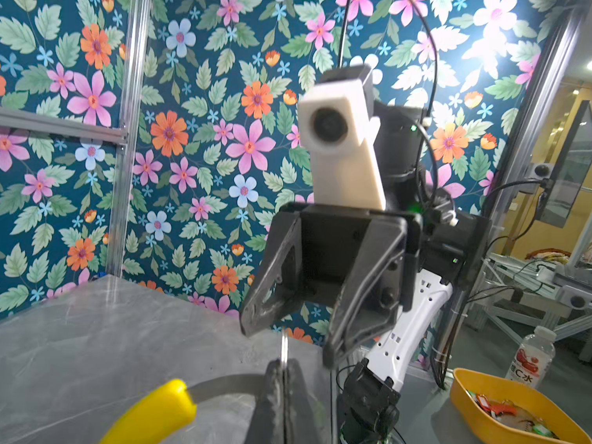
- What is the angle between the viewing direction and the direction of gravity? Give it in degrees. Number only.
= 79
